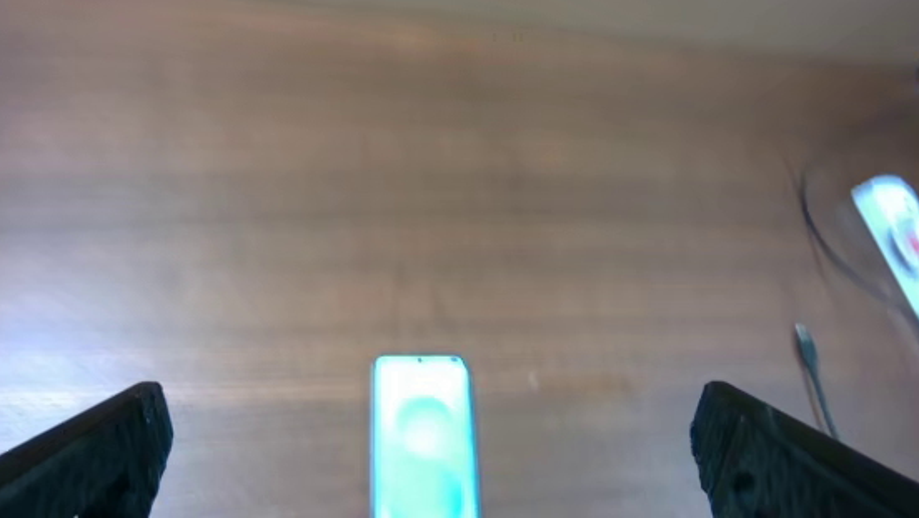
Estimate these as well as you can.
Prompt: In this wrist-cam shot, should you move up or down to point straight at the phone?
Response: Down

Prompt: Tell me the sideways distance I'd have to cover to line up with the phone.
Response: 0.007 meters to the left

